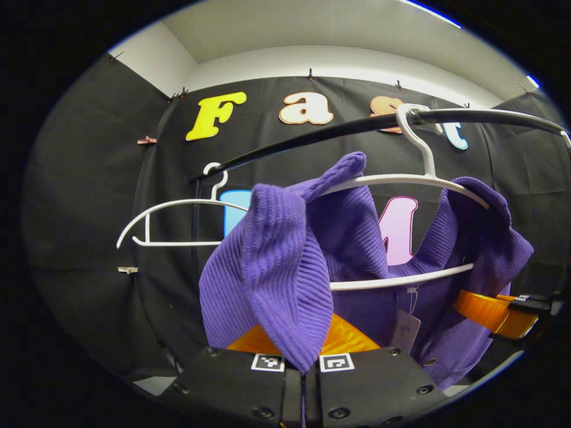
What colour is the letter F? The letter F is yellow.
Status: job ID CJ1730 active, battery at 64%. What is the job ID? The job ID is CJ1730.
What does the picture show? A gripper is in front of a purple ribbed garment on a white hanger, with another white hanger on a black rail and colourful letters on a black curtain behind.
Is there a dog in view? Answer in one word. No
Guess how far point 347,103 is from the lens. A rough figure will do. approx. 28 inches
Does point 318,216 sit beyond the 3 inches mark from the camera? yes
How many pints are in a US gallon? There are 8 pints in a US gallon.
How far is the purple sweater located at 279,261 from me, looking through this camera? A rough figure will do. approx. 4 inches
